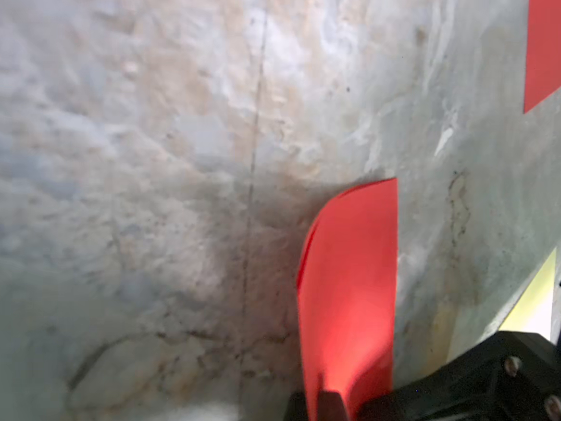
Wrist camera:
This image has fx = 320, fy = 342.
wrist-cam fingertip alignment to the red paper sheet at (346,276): 0.010 meters to the right / 0.031 meters up
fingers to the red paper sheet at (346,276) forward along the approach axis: 0.018 meters
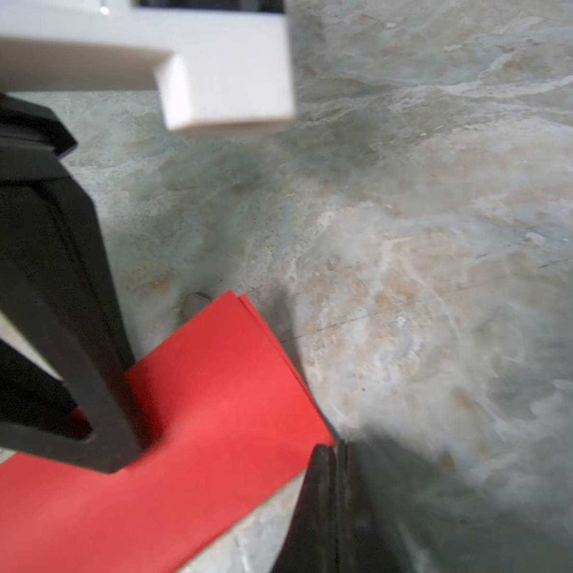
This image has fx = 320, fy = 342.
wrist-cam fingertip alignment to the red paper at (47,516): 0.090 meters to the left / 0.019 meters down
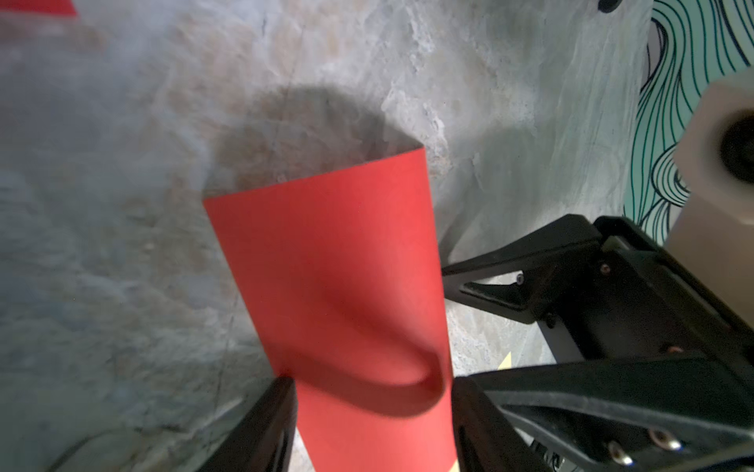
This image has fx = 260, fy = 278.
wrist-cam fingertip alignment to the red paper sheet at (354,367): 0.006 meters to the left / 0.008 meters up
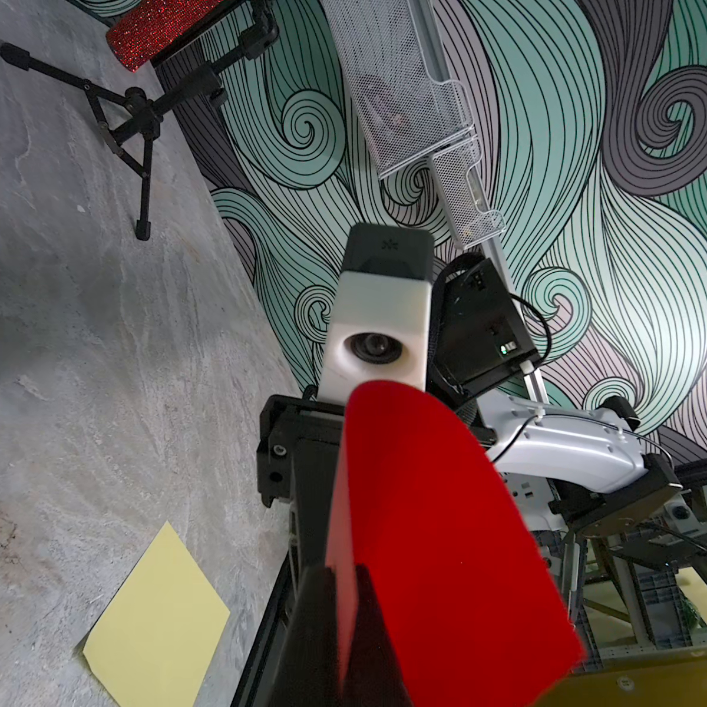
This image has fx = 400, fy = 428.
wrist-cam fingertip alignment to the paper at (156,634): 0.149 meters to the left / 0.251 meters down
